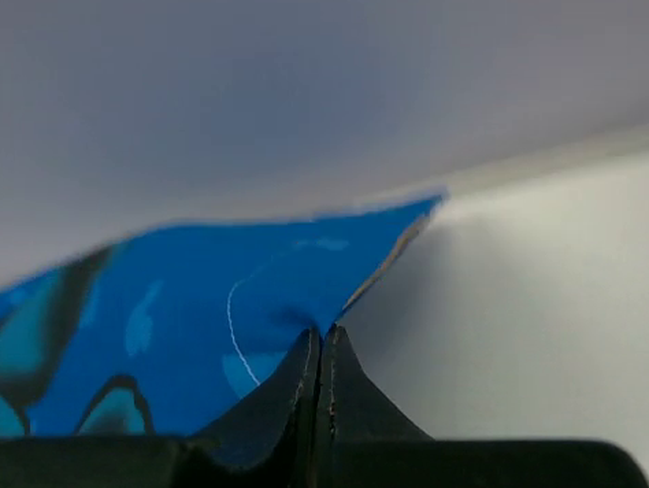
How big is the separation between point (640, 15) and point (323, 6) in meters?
0.240

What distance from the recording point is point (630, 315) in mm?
449

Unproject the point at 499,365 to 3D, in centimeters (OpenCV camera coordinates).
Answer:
(15.6, 10.8, 47.3)

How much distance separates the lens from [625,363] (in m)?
0.431

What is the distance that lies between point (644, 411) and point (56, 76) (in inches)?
21.46

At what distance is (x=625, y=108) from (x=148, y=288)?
17.53 inches

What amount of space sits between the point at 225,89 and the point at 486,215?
0.939ft

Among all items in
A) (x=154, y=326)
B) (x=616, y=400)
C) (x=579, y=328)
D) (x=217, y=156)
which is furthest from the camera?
(x=217, y=156)

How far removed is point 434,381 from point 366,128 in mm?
241

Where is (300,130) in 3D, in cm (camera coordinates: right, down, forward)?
(-2.2, -10.4, 50.6)

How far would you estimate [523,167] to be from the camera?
54.5 cm

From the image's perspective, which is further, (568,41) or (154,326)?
(568,41)

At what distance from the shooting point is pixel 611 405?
420mm

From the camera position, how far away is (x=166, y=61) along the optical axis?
17.48 inches

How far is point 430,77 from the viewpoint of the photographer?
1.493 feet

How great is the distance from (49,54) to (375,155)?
0.951 ft

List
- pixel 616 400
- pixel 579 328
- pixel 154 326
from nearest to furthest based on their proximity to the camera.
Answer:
1. pixel 154 326
2. pixel 616 400
3. pixel 579 328

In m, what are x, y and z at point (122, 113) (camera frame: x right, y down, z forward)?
(-0.178, -0.115, 0.488)

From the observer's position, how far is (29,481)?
1.28 inches

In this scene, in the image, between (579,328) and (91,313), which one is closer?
(91,313)

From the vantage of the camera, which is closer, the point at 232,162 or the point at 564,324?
the point at 564,324

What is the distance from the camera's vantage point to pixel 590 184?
1.739ft

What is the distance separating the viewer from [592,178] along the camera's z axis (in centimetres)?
53.2
